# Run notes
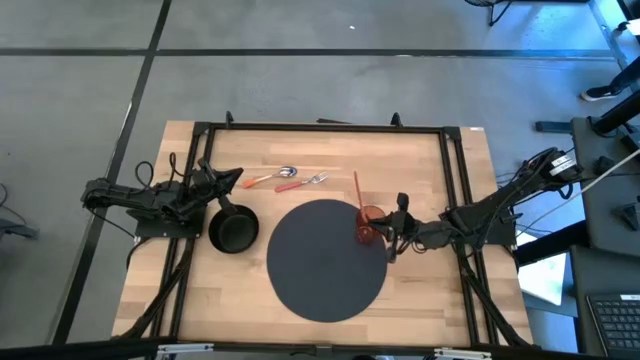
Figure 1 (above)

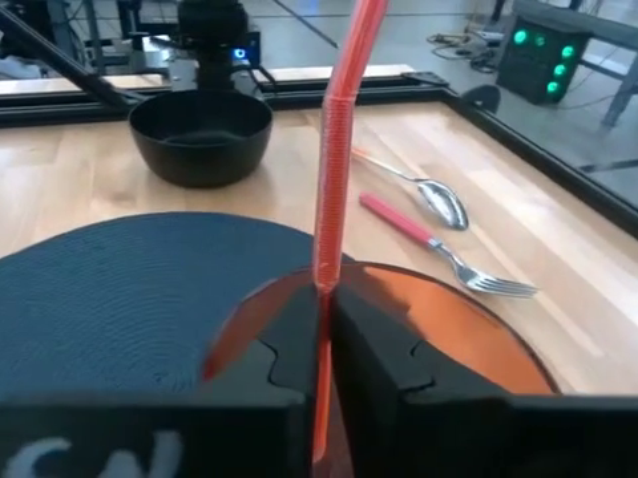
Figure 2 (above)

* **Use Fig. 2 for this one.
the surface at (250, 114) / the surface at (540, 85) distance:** 384.3 cm.
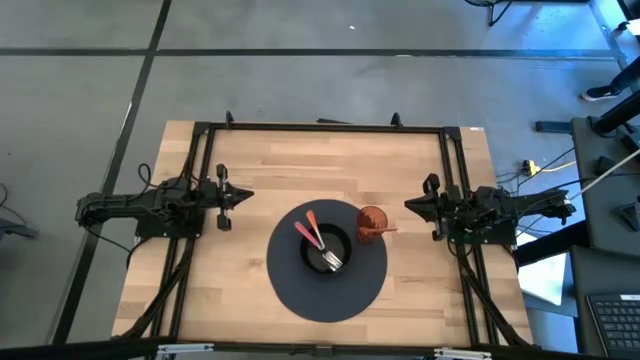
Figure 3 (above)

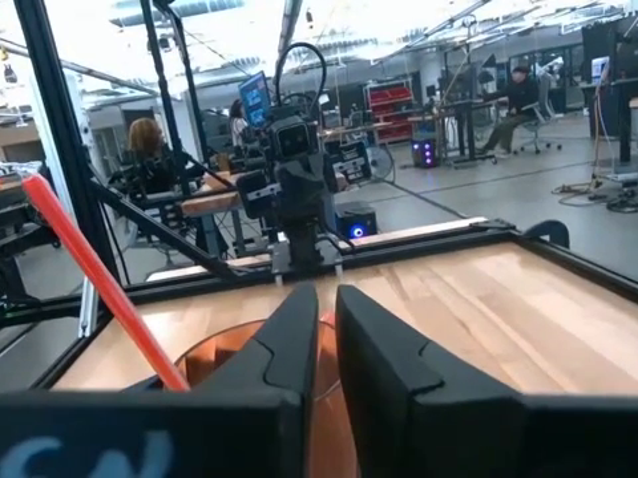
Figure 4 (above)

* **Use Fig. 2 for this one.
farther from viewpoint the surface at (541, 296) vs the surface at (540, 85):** The surface at (540, 85).
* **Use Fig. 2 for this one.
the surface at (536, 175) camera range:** 57.0 cm.
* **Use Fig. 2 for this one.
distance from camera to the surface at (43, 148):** 55.8 cm.
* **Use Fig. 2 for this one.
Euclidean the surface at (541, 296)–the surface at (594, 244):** 11.8 cm.
